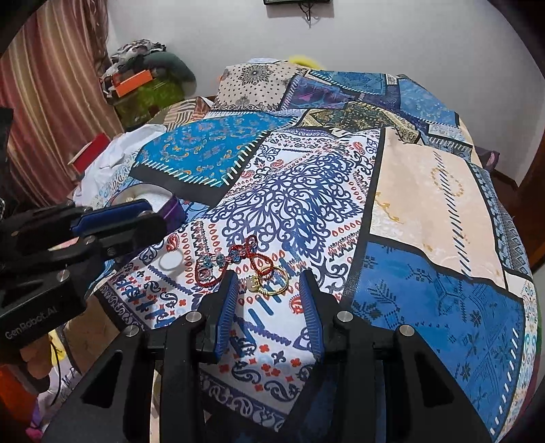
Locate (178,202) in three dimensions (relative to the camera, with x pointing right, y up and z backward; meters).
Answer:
(-0.092, 0.025, -0.209)

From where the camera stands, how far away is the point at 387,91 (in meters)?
0.484

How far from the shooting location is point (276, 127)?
34.0cm

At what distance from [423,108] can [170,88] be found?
1.692 meters

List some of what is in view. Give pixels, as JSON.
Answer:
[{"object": "gold bangle", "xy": [275, 280]}, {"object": "red knotted cord bracelet", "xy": [250, 254]}]

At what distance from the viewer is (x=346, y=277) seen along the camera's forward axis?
0.118 m

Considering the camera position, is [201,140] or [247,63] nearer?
[201,140]

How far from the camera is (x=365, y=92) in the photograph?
0.511 m

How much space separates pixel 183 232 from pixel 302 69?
66.0 cm

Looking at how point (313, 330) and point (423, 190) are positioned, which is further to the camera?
point (423, 190)

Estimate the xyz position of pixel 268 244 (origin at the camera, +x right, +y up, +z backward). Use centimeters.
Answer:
(0.2, -1.3, -14.1)

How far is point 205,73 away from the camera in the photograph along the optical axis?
130.3cm

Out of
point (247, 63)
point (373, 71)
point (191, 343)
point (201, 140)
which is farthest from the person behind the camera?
point (373, 71)

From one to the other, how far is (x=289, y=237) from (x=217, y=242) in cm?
5.2

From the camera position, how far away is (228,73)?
539mm

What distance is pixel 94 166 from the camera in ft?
2.089

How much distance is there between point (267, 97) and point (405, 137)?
0.378 metres

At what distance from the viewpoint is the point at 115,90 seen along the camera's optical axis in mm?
1033
